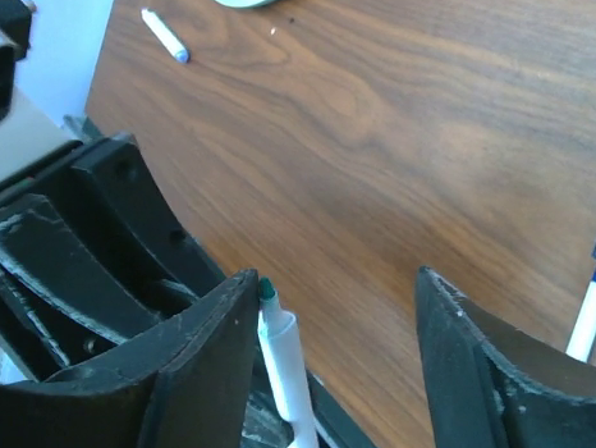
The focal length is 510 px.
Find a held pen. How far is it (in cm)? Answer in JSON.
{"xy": [284, 380], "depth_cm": 16.8}
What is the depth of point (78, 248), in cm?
16.4
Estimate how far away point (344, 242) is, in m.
0.34
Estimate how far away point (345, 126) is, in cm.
34.0
